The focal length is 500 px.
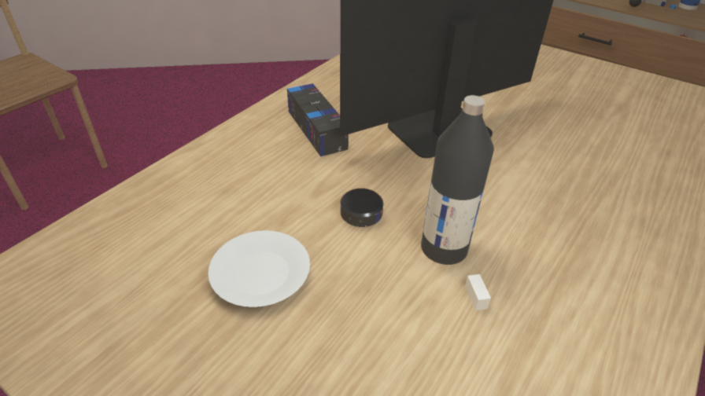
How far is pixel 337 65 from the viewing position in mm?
1488

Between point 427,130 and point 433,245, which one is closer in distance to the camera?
point 433,245

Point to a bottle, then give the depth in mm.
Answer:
[457, 185], 776 mm

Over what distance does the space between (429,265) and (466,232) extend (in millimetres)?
95

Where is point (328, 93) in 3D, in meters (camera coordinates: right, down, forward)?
(-0.066, -0.285, 1.358)

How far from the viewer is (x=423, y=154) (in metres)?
1.136

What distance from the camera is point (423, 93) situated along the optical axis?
1.120m

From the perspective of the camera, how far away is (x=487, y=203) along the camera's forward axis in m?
1.025

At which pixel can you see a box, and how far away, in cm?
(316, 119), 112.9 cm

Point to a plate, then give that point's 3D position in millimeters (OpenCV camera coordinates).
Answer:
(259,269), at (-164, 126, 874)

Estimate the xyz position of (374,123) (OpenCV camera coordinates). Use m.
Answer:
(0.050, -0.165, 1.102)

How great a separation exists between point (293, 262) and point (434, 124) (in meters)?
0.521

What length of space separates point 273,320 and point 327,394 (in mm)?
154

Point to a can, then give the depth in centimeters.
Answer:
(361, 207), 95.5 centimeters

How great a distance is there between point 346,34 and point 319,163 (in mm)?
304

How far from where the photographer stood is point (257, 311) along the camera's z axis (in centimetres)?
81.1

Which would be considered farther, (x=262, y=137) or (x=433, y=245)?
(x=262, y=137)

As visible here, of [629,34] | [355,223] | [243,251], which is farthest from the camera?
[629,34]

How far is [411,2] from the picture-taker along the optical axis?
960mm

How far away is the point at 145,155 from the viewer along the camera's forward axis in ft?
8.041

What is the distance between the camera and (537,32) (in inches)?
46.73
